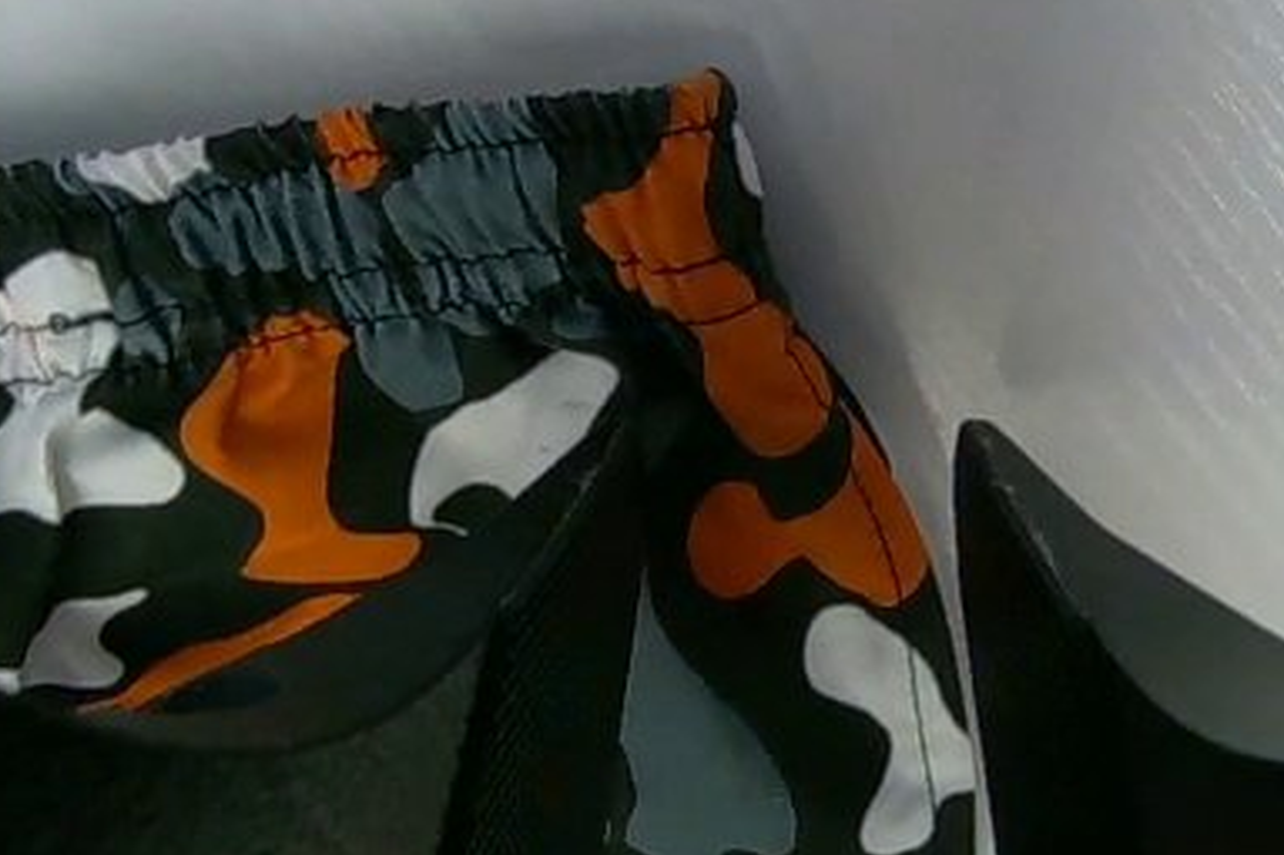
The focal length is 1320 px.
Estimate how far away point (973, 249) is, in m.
0.152
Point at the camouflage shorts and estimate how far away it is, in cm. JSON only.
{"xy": [98, 430], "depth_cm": 16.4}
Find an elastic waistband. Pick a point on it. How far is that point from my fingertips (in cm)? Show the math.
Where the fingertips would meet: pixel (791, 456), depth ≈ 14.9 cm
Elastic waistband: pixel (353, 216), depth ≈ 15.8 cm
Ahead = object depth − fingertip depth = 15.8 − 14.9 = 0.9 cm
Right of the fingertips ≈ -5.3 cm
Down from the fingertips ≈ -2.8 cm
Straight-line distance = √(ahead² + right² + down²) = √(0.9² + (-5.3)² + (-2.8)²) = 6.1 cm
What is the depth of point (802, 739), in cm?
17.1
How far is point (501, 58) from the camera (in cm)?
15.8
